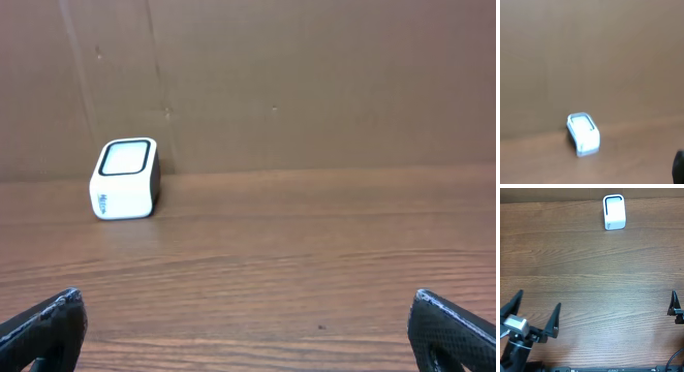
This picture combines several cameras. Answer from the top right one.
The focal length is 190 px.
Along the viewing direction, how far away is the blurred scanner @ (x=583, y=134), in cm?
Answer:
About 63.5 centimeters from the camera.
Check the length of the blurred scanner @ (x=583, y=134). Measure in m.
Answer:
My estimate is 0.157 meters.
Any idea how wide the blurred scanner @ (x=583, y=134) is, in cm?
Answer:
Maybe 9.8 centimeters.
